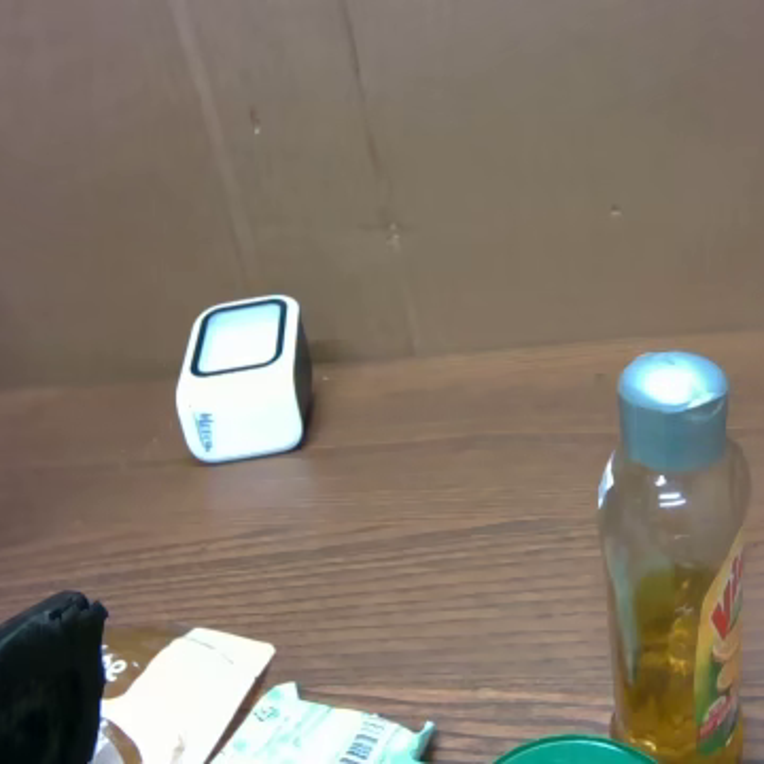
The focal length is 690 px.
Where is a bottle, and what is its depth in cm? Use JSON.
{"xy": [675, 474], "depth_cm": 19.5}
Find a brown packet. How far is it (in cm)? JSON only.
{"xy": [181, 671], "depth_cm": 31.2}
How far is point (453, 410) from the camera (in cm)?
54.5
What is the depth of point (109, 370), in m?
0.73
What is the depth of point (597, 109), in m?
0.54
